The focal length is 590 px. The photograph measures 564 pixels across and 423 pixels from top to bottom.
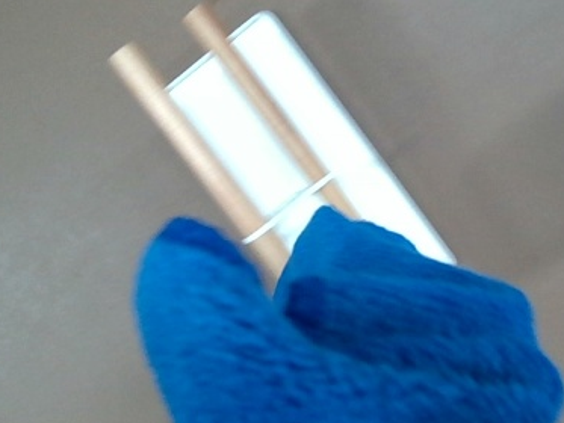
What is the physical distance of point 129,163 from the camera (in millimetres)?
472

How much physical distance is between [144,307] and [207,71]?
37.9cm

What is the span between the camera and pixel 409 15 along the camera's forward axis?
422mm

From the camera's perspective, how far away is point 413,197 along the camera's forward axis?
44.1cm

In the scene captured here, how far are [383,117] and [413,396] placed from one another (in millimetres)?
372

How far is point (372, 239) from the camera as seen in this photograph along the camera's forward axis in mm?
126

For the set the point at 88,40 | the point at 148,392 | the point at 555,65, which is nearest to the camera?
the point at 555,65

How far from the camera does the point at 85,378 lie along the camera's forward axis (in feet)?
1.66

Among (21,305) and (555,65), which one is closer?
(555,65)

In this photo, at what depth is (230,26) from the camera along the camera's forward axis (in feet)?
1.45

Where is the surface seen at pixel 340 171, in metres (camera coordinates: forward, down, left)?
(0.441, -0.030, -0.045)

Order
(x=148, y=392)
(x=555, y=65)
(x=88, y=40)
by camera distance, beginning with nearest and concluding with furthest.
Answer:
1. (x=555, y=65)
2. (x=88, y=40)
3. (x=148, y=392)

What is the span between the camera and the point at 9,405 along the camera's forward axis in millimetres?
521

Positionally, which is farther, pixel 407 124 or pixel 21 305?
pixel 21 305

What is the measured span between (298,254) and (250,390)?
4.6cm

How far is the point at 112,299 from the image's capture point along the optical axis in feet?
1.61

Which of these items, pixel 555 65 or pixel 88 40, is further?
pixel 88 40

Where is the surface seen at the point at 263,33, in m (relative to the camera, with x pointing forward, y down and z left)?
(0.435, -0.130, 0.012)

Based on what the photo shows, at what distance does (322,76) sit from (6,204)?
272mm

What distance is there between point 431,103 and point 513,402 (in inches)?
14.51

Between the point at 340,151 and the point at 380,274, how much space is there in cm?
34.3

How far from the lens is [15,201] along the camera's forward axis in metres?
0.49

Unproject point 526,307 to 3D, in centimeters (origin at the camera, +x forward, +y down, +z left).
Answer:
(11.7, 2.0, -5.1)
